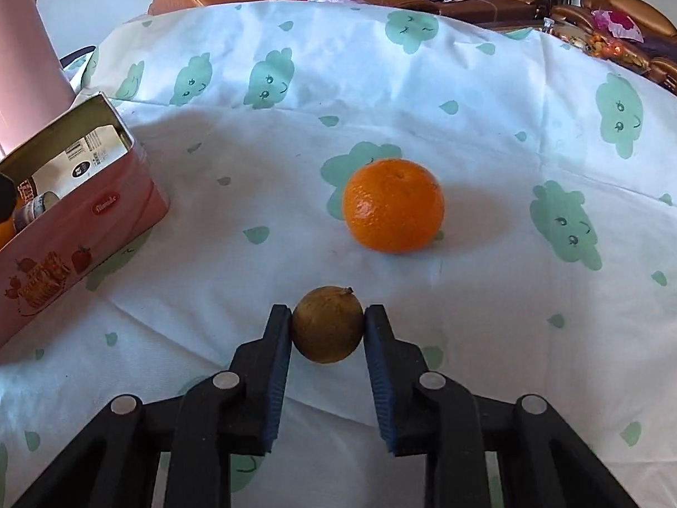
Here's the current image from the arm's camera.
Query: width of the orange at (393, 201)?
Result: 45 mm
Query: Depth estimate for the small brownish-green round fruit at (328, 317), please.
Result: 108 mm
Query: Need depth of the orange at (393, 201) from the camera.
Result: 140 mm
